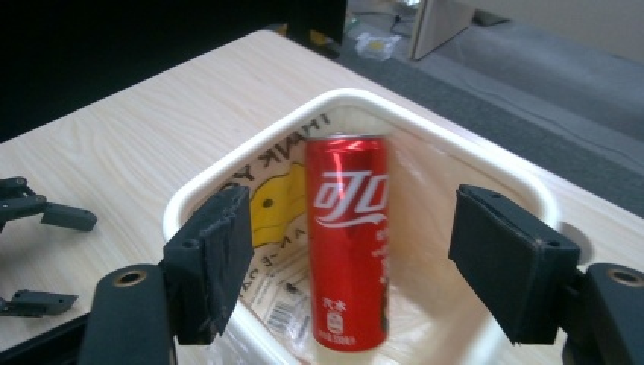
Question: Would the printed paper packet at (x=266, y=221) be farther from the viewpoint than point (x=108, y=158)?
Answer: no

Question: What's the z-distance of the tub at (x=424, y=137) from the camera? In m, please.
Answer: about 0.207 metres

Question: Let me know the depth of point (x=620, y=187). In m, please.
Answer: about 1.179 metres

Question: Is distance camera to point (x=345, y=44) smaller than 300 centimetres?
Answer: yes

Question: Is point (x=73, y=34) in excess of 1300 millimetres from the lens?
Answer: no

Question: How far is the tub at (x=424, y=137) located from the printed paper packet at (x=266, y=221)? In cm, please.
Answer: about 12.7 centimetres

